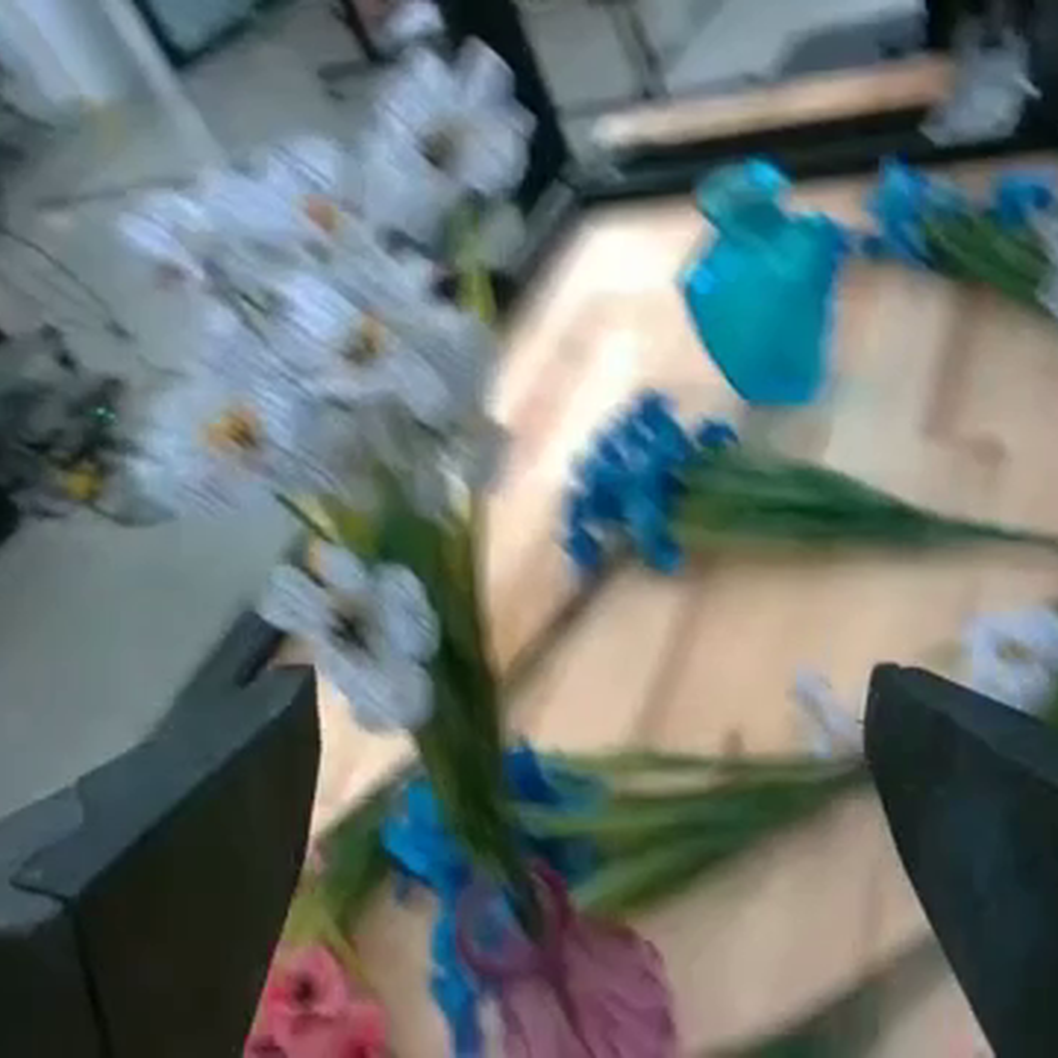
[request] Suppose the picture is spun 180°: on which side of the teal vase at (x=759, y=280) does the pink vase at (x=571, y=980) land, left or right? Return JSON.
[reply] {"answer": "right"}
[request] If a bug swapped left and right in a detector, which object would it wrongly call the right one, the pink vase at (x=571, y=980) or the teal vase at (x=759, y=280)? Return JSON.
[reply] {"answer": "the pink vase"}
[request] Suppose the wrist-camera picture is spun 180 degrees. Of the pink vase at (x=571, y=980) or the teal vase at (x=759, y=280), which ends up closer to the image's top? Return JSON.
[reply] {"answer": "the pink vase"}
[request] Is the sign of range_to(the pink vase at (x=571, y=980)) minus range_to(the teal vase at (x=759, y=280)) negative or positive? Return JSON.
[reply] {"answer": "negative"}
